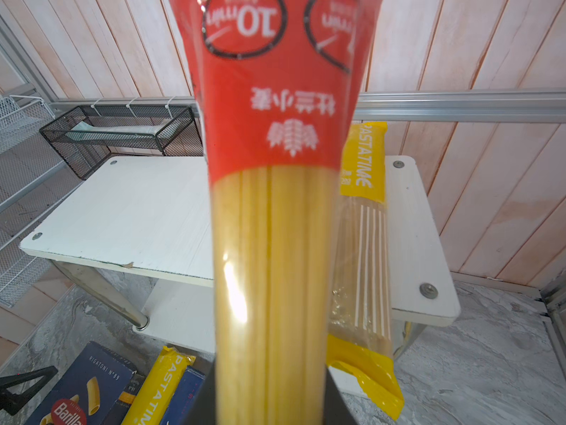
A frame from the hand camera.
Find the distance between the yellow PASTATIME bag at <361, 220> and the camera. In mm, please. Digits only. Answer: 221
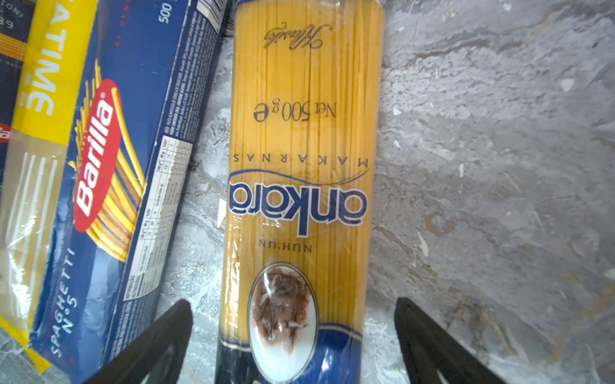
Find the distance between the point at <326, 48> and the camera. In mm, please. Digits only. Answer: 104
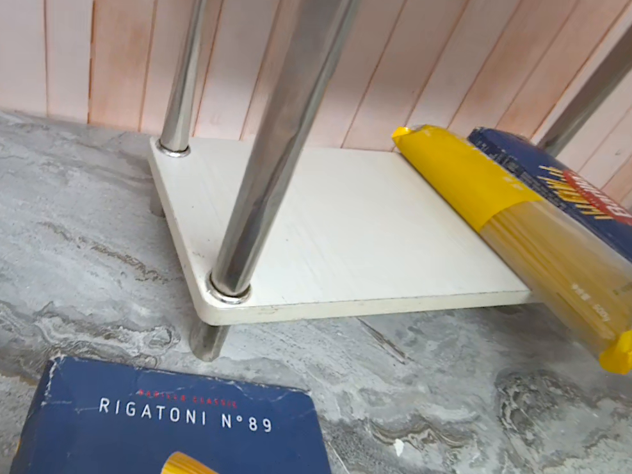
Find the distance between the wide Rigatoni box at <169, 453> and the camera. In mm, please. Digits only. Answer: 177
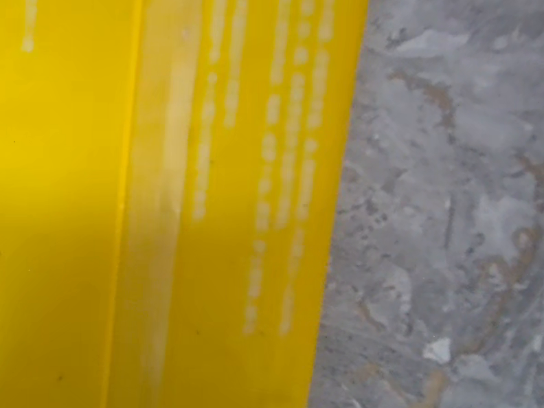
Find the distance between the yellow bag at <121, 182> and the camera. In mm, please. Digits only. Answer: 70
